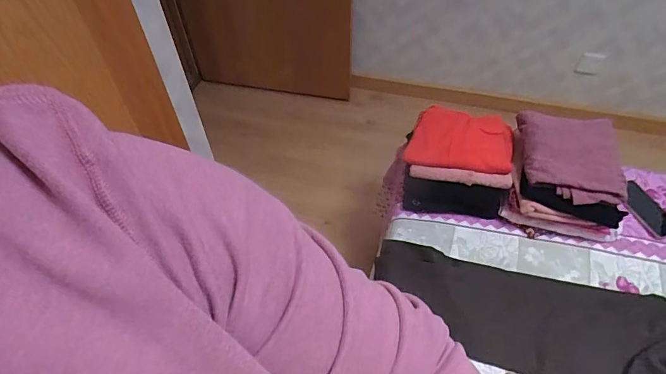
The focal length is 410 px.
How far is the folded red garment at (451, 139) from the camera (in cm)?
102.7
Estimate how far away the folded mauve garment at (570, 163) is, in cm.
91.8
